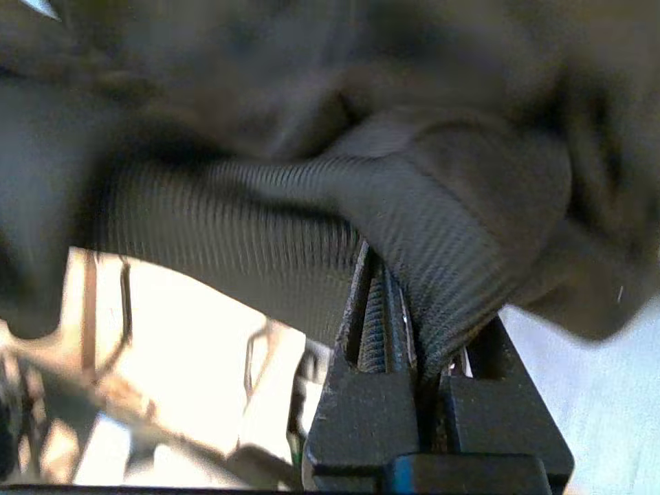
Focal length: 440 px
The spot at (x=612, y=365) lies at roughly 23.4 cm from the camera.
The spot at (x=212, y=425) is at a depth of 49.0 cm.
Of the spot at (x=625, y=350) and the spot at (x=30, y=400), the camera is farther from the spot at (x=30, y=400).
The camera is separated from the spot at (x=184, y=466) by 48.3 cm.
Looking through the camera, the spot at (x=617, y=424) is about 24.1 cm away.
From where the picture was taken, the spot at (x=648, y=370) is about 22.3 cm away.
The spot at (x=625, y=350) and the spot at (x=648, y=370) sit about 1.5 cm from each other.
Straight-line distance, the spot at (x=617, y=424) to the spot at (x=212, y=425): 39.5 cm.
